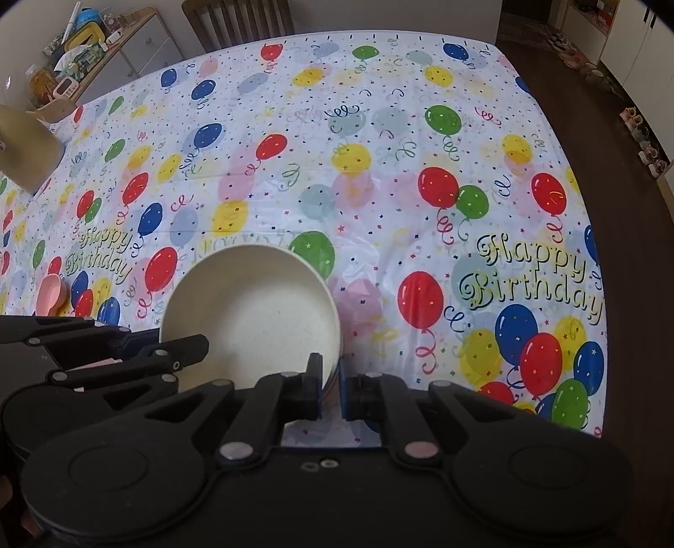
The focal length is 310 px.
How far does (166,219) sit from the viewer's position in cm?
32.0

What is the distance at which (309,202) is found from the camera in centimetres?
29.4

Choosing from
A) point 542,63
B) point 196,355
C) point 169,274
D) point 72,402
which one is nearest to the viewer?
point 72,402

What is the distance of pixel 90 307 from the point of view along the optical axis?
30.1 cm

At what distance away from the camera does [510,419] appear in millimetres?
67

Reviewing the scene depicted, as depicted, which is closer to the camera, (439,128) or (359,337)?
(359,337)

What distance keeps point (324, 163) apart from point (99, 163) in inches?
15.79

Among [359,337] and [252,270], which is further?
[359,337]

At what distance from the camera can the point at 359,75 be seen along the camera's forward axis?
353mm

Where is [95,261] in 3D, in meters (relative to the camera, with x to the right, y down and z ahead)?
(-0.304, -0.033, 0.323)

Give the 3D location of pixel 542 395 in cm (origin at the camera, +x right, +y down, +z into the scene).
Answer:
(17.7, 9.1, 20.7)

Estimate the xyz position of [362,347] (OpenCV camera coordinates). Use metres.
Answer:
(0.026, 0.048, 0.245)

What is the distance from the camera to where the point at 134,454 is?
48 mm

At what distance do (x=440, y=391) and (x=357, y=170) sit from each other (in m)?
0.26

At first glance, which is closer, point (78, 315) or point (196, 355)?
point (196, 355)

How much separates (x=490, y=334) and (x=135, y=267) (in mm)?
367

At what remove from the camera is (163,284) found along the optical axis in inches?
11.56

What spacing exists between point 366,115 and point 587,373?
0.36 m

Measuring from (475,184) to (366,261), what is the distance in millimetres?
139

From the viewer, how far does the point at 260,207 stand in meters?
0.30

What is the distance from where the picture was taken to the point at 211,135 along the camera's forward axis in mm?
354

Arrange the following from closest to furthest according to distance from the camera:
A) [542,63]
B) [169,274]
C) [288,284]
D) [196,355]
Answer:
[196,355] < [288,284] < [169,274] < [542,63]

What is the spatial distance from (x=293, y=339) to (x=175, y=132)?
0.38 metres
